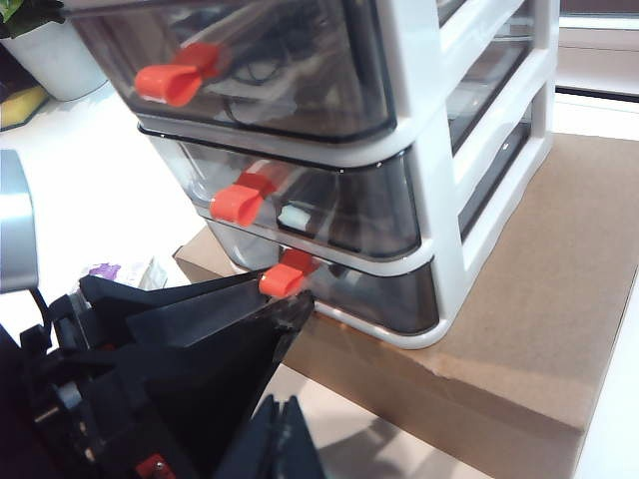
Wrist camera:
Query: Describe the move, relative to the hand, that would put the fingertips at the drawer @ x=430, y=170.
(A) 0.042 metres to the right, 0.023 metres down, 0.076 metres forward (B) 0.042 metres to the left, 0.023 metres up, 0.076 metres forward (C) 0.042 metres to the right, 0.023 metres up, 0.076 metres forward (D) 0.042 metres to the left, 0.023 metres down, 0.076 metres forward
Result: (C) 0.042 metres to the right, 0.023 metres up, 0.076 metres forward
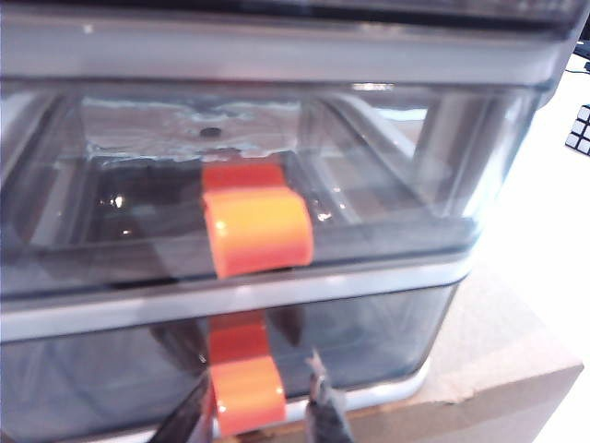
Query: Describe the move, relative to the hand, that would put the fingertips at the red-orange knob @ x=244, y=392.
Result: 0.004 metres to the left, 0.002 metres down, 0.001 metres forward
